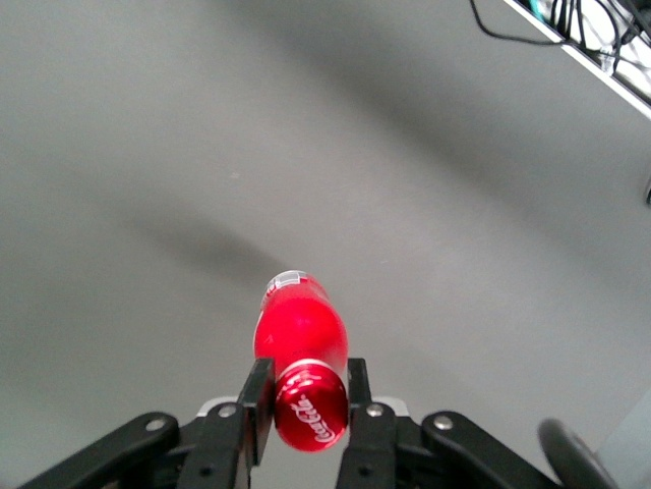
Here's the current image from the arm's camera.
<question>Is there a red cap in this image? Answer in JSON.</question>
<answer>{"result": true}</answer>
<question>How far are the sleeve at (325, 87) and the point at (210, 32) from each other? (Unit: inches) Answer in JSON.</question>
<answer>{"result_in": null}</answer>
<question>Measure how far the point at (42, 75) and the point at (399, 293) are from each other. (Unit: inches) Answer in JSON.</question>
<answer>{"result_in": 20.1}</answer>
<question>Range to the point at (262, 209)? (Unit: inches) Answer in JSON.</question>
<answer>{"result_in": 19.4}</answer>
